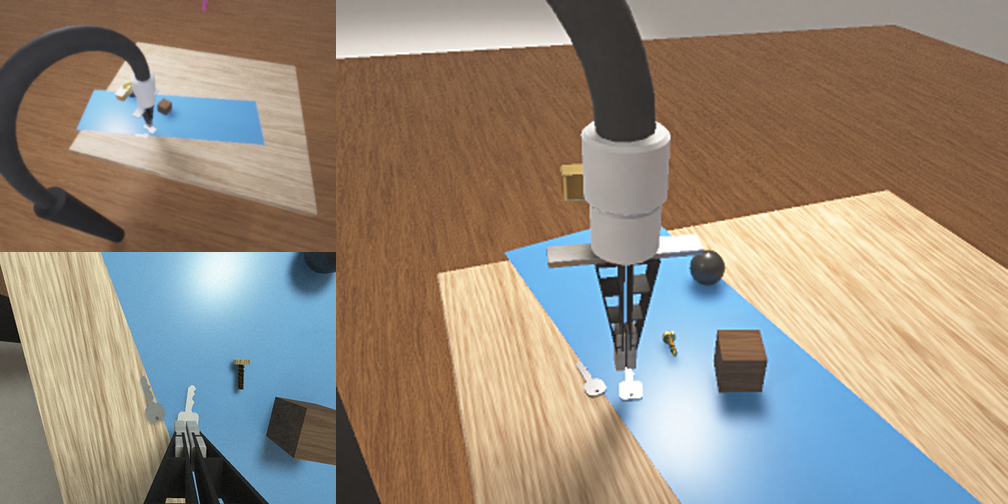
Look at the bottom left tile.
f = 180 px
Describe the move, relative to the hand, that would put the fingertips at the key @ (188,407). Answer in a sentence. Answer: It's 0.006 m right, 0.011 m up and 0.031 m forward.
